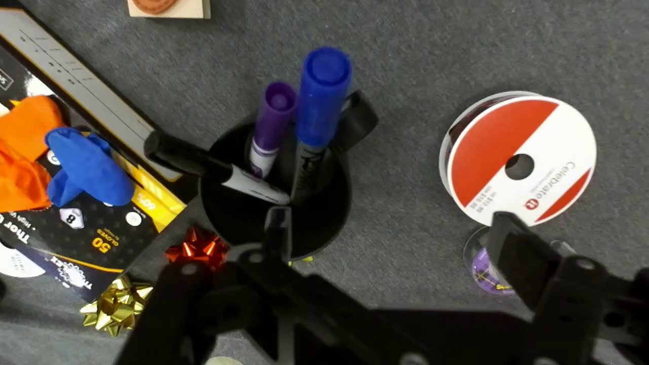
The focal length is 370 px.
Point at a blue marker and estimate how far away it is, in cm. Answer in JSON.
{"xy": [327, 65], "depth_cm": 11.3}
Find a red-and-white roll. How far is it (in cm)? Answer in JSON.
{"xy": [519, 125], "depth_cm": 25.2}
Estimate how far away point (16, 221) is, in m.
0.268
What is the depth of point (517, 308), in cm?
33.5
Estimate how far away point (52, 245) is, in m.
0.274
